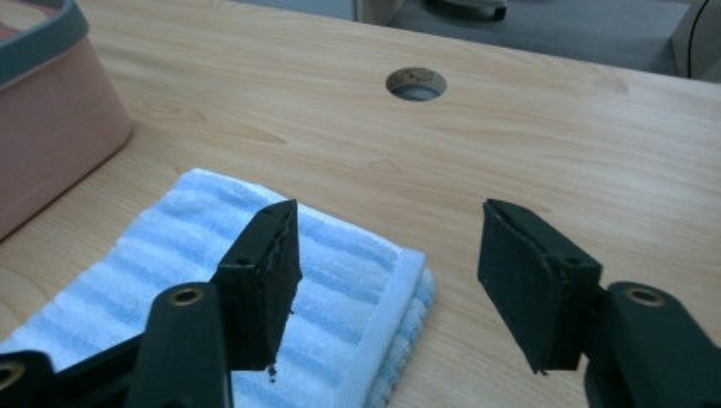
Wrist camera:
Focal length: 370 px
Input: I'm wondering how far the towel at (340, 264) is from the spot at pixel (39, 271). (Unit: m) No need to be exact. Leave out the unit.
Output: 0.17
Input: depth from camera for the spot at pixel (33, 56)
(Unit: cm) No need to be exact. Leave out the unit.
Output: 19
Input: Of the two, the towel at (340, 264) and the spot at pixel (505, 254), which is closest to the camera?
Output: spot at pixel (505, 254)
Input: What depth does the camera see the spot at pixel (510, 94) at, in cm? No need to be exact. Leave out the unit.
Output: 29
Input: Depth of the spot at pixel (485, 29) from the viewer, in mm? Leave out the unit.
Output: 1540
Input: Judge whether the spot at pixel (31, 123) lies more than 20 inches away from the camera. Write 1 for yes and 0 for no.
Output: 0
